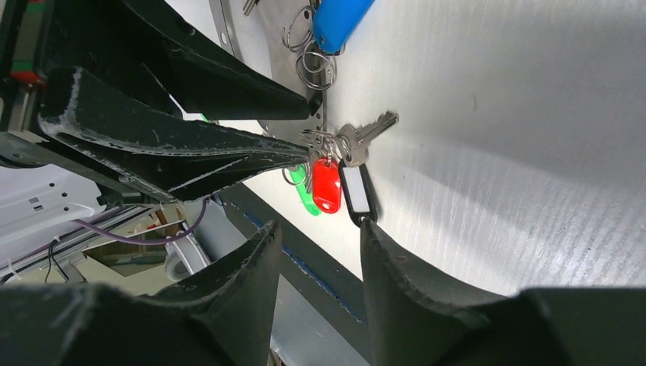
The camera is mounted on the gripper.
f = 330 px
**Question:** What is the depth value of the silver key at (367, 131)? Answer in a sentence.
**Answer:** The silver key at (367, 131) sits 18.0 centimeters from the camera.

**Question:** farther from camera: pixel (52, 261) or pixel (618, 139)? Answer in a sentence.
**Answer:** Ranking pixel (52, 261) and pixel (618, 139) by depth, the farther comes out as pixel (52, 261).

**Question:** How far back from the lens is pixel (75, 215)? Answer in a sentence.
**Answer:** Pixel (75, 215) sits 44.4 centimeters from the camera.

